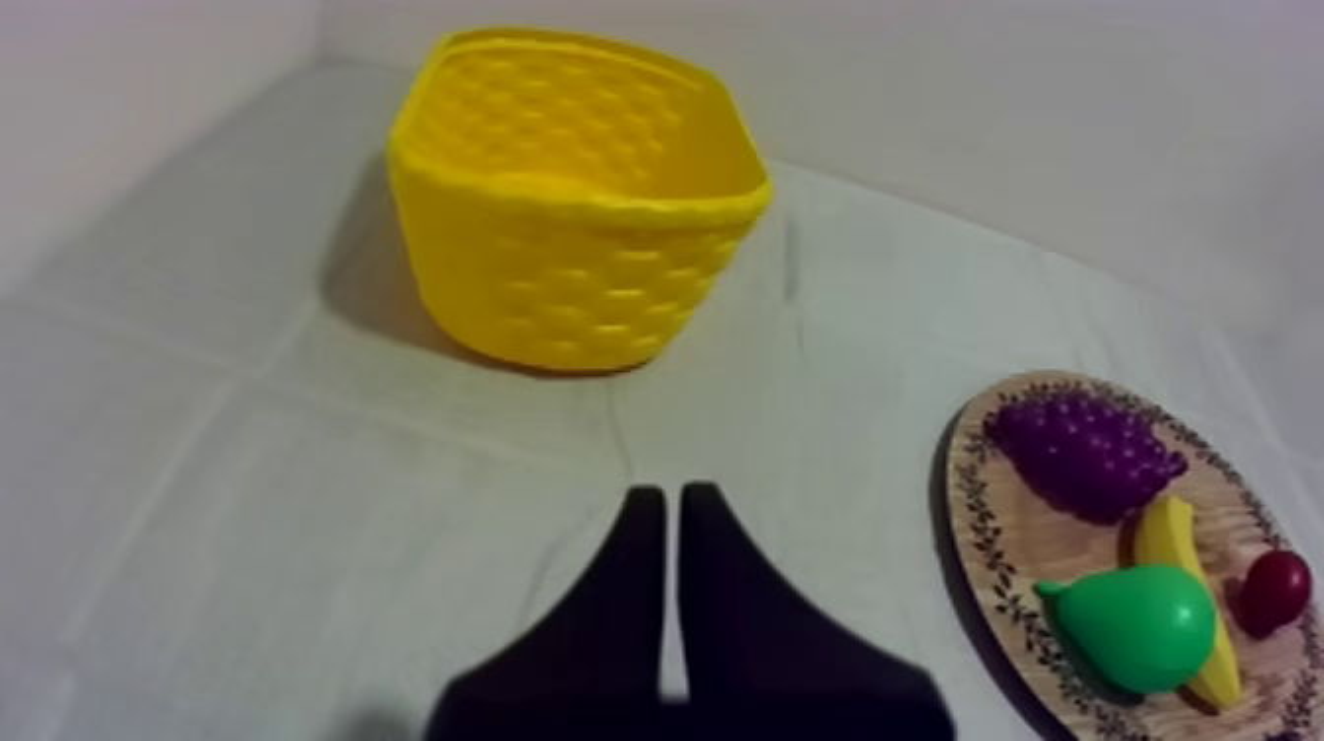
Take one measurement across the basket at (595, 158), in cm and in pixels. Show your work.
True size ≈ 16.9 cm
Opposite edges: (388, 165), (737, 240)
Apparent size = √((737 − 388)² + (240 − 165)²) = 357 px
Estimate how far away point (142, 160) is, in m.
0.467
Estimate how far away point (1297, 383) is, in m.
0.644
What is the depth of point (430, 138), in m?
0.409
